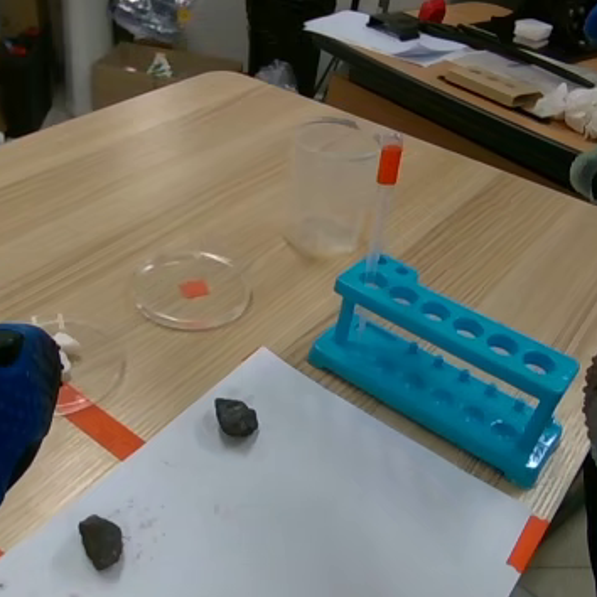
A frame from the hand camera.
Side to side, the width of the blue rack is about 76 millimeters.
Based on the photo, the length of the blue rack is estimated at 159 millimeters.
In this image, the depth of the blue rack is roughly 428 millimeters.
